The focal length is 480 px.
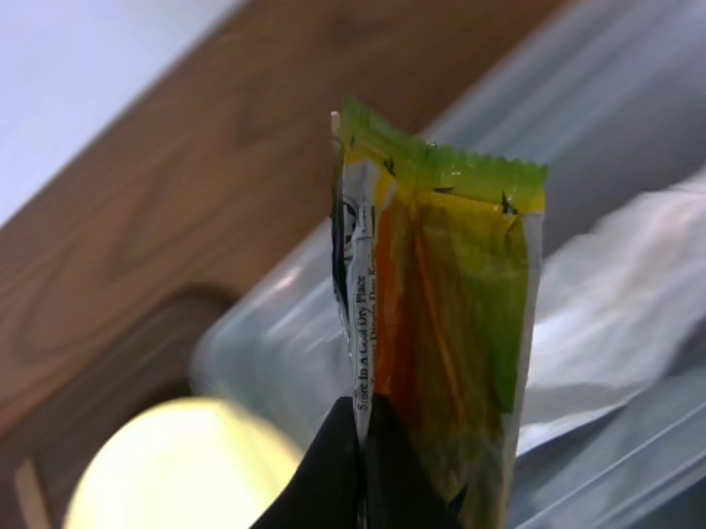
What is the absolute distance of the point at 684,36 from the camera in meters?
0.235

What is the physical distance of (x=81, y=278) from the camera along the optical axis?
358 mm

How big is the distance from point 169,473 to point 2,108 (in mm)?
264

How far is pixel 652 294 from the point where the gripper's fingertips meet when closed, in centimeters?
18.0

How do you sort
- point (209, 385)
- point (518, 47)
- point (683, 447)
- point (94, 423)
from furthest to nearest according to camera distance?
point (94, 423)
point (209, 385)
point (518, 47)
point (683, 447)

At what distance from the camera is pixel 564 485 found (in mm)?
228

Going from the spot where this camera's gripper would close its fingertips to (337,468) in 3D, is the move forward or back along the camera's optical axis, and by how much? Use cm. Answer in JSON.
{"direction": "back", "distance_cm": 2.6}

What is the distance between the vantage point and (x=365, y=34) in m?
0.308

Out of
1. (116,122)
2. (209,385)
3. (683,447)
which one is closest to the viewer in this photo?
(683,447)

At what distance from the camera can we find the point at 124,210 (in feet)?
1.162

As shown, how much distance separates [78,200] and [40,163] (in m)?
0.039

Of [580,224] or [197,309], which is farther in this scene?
[197,309]

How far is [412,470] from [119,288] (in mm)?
329

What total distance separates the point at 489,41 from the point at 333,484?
28.0 centimetres

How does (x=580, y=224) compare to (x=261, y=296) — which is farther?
(x=261, y=296)

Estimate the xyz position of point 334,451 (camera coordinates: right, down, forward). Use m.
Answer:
(-0.003, 0.029, 0.073)

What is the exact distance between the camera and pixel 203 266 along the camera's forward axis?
1.053ft

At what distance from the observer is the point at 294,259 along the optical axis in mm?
298

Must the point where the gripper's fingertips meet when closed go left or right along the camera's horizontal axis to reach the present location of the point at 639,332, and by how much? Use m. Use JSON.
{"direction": "right", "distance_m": 0.128}

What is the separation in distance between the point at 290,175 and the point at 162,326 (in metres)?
0.132

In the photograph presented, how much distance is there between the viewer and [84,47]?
31.1 cm

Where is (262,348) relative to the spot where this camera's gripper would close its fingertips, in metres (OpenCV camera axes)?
(-0.056, 0.017, 0.198)

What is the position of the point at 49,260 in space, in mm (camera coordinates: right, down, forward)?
(-237, -3, 372)

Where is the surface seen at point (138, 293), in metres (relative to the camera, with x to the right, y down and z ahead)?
(-0.151, 0.020, 0.337)

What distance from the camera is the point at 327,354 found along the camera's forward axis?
0.908 feet

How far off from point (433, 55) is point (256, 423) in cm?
24.4

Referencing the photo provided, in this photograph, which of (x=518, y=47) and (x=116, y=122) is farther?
(x=116, y=122)
